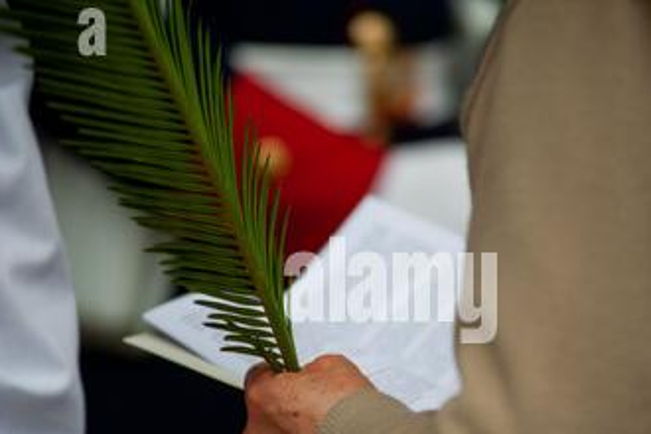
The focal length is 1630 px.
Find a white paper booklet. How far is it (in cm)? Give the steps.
Pixel: (365, 344)
Opposite edges: (125, 340), (452, 300)
Size in the image = sqrt((452 - 125)^2 + (340 - 300)^2) = 329 px
Actual size: about 24.0 cm
Depth = focal length * actual size / size in the image = 1630 * 24.0 / 329 = 118.9 cm
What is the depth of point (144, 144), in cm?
112.3
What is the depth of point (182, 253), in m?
1.129
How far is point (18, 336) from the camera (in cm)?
124.3
